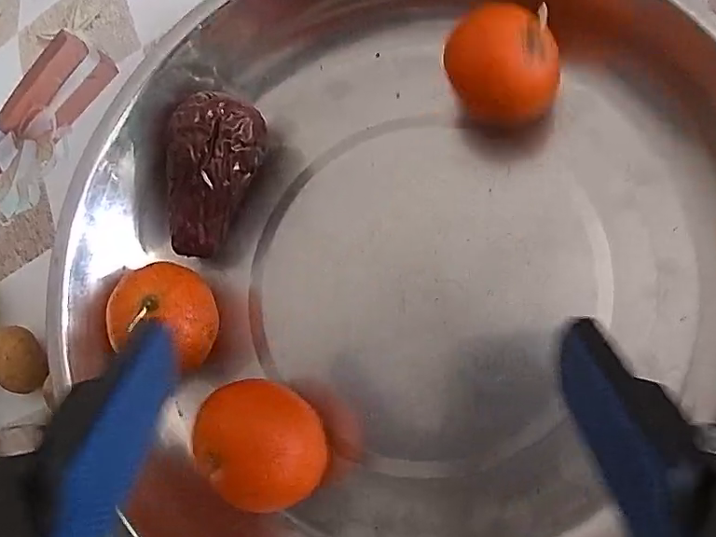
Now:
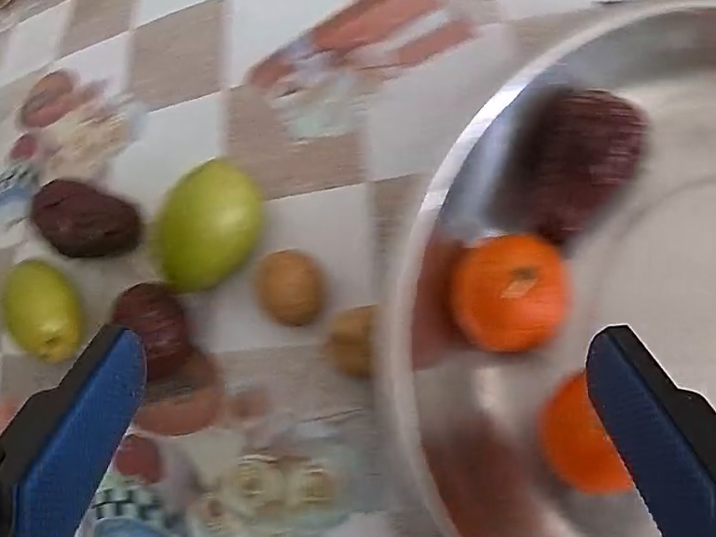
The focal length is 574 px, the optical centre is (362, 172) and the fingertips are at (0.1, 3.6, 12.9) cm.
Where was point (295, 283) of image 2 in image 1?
[9, 356]
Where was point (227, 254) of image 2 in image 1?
out of view
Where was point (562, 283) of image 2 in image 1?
[212, 296]
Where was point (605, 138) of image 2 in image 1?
[206, 143]
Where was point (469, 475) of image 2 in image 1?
[177, 500]
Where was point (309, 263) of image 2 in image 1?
[20, 334]
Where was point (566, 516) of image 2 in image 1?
[293, 521]
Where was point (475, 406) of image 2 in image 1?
[154, 434]
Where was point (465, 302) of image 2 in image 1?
[113, 342]
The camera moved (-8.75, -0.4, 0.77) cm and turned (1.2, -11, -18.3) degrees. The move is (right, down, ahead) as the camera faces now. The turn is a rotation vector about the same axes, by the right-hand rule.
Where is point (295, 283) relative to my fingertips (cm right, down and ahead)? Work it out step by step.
Match in image 1: (9, 356)
Lens distortion: too large to triangulate
Estimated depth ≈ 18.7 cm
Right of the camera = (x - centre x) * depth / focal length = (295 - 362) * 18.7 / 574 = -2.2 cm
Down from the camera = (y - centre y) * depth / focal length = (283 - 172) * 18.7 / 574 = 3.6 cm
From the fingertips = (right, down, depth) - fingertips = (-2.2, 3.6, 18.7) - (0.1, 3.6, 12.9) = (-2.3, 0.0, 5.8) cm
Between the fingers? no
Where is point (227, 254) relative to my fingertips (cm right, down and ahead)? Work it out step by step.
Match in image 1: out of view, so can't triangulate
Estimated depth ≈ 20.1 cm
Right of the camera = (x - centre x) * depth / focal length = (227 - 362) * 20.1 / 574 = -4.7 cm
Down from the camera = (y - centre y) * depth / focal length = (254 - 172) * 20.1 / 574 = 2.9 cm
From the fingertips = (right, down, depth) - fingertips = (-4.7, 2.9, 20.1) - (0.1, 3.6, 12.9) = (-4.8, -0.7, 7.2) cm
Between the fingers? no
